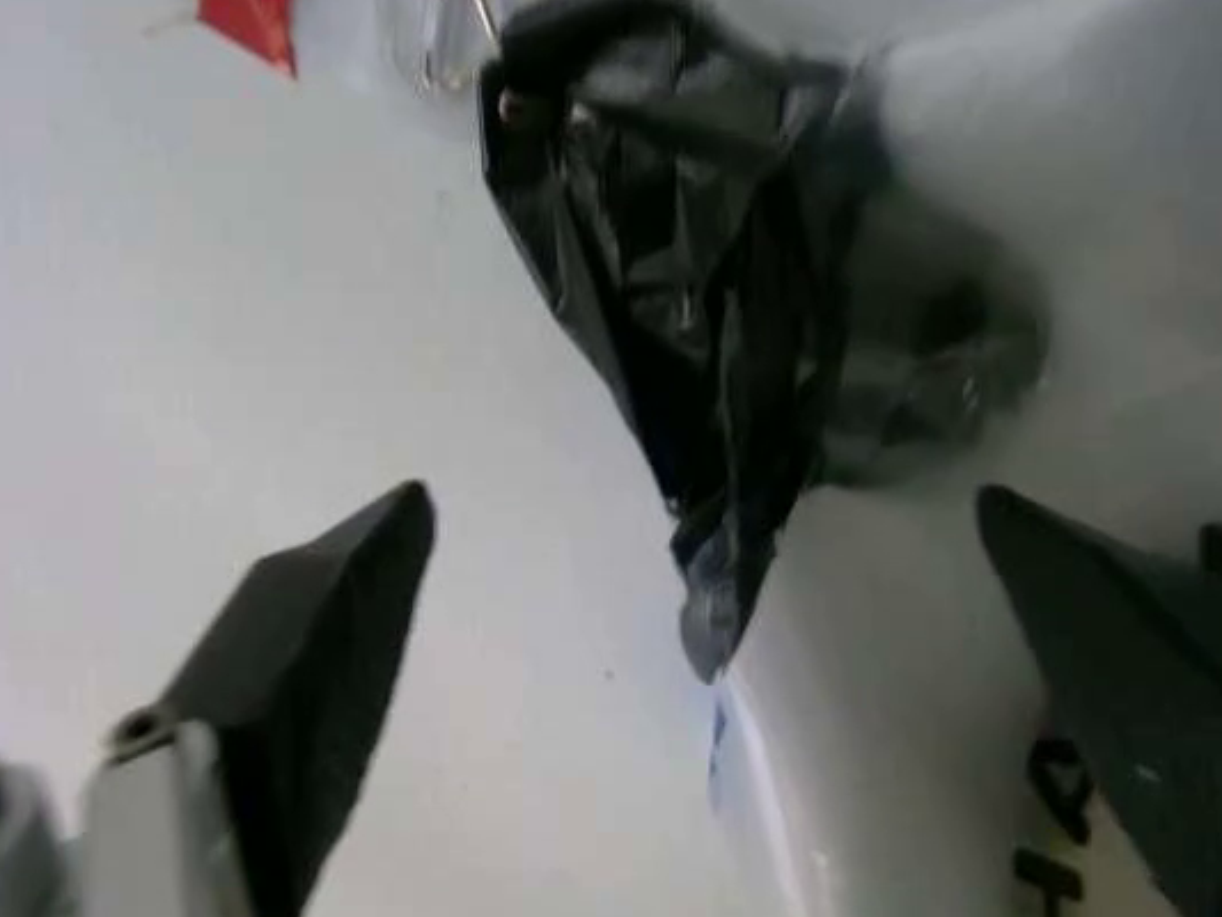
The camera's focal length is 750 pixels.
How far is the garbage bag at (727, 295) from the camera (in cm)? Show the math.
Physical size ≈ 7.2 cm
Endpoints: (585, 356), (932, 209)
Size in pixels = sqrt((932 - 585)^2 + (356 - 209)^2) = 377 px
Distance = focal length * physical size / size in pixels = 750 * 7.2 / 377 = 14.3 cm
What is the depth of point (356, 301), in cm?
20.7
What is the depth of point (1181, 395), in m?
0.14
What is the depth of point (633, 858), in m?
0.29
